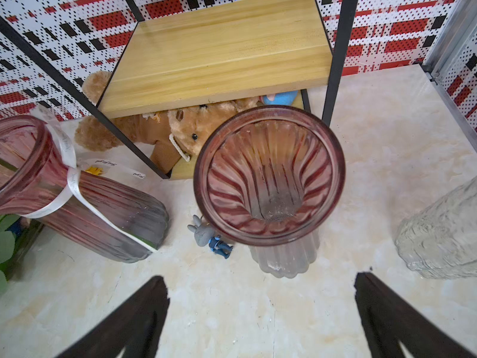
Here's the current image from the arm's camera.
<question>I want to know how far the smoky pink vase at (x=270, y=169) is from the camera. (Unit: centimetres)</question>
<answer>Approximately 18.2 cm.</answer>
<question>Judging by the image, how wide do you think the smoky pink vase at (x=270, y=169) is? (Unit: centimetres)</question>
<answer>Close to 9.3 cm.</answer>
